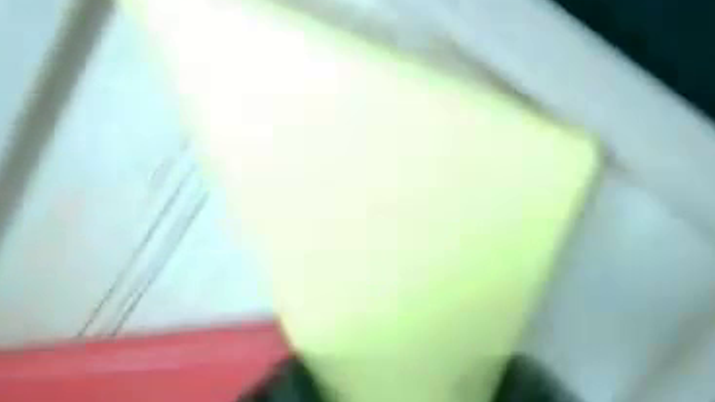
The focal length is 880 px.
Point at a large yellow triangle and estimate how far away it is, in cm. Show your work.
Location: (406, 198)
Edges: (263, 264), (553, 122)
Span in pixels = √((553 − 263)² + (264 − 122)²) = 323 px
True span ≈ 5.1 cm
Distance from the camera = focal length × true span ÷ span in pixels = 880 × 5.1 ÷ 323 = 13.9 cm
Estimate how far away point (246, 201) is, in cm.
13.6
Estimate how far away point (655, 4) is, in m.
0.125
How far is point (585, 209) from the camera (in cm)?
13.9
